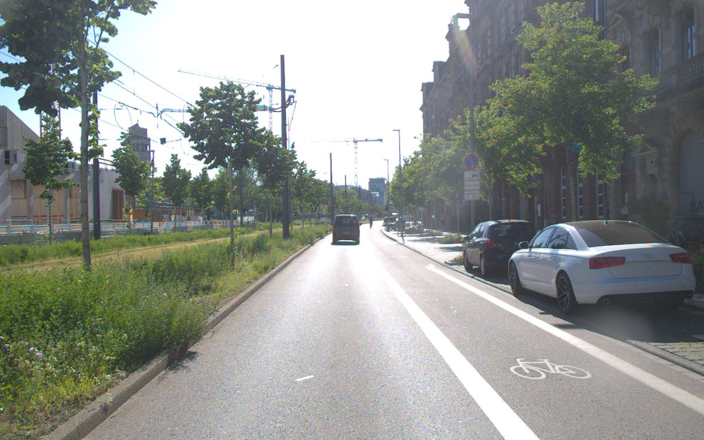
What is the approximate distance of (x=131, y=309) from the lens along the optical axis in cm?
690

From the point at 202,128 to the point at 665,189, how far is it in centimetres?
1609

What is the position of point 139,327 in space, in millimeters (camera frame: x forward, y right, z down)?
(6536, -2283, 1102)

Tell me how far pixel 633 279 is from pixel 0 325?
8.15 metres

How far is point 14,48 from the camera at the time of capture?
6807mm

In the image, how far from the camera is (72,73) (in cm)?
766

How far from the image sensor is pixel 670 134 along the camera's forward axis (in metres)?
21.1

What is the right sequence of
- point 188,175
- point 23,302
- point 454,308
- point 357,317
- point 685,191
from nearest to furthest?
point 23,302, point 357,317, point 454,308, point 685,191, point 188,175

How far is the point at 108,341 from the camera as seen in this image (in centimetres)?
609

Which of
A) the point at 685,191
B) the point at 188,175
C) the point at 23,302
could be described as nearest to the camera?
the point at 23,302

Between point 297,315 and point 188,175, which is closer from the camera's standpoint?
point 297,315

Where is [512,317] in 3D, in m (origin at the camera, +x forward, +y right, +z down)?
(9.74, 2.59, 1.49)

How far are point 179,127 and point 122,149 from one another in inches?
847

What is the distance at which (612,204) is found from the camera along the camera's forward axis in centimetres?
2579

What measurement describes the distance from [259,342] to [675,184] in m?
18.6

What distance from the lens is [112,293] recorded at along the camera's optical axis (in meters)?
6.93

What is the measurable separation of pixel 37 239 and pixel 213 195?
30.5m

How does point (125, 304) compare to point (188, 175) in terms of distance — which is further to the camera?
point (188, 175)

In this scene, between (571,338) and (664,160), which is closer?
(571,338)

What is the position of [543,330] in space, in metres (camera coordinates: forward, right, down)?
(8.53, 2.69, 1.48)

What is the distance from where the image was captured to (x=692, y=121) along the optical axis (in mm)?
19595

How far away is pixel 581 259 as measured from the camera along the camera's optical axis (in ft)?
31.2

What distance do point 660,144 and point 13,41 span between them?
69.0 ft
